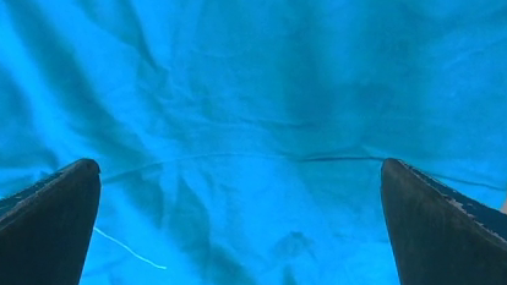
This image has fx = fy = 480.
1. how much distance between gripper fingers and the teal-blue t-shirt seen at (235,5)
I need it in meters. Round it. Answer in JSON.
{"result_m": 0.07}
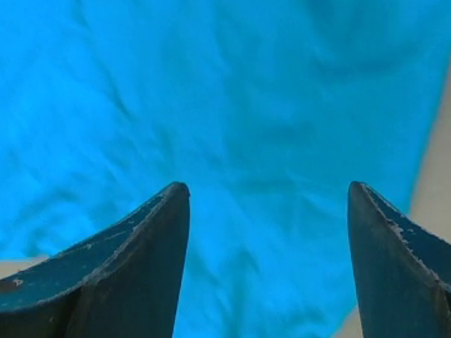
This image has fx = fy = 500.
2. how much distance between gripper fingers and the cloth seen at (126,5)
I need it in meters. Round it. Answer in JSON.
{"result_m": 0.13}
